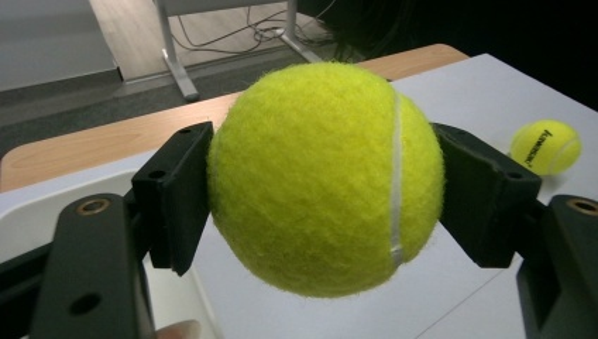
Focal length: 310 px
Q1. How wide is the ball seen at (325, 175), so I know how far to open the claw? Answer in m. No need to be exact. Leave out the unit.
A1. 0.07

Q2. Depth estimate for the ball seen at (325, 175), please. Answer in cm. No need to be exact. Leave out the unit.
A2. 7

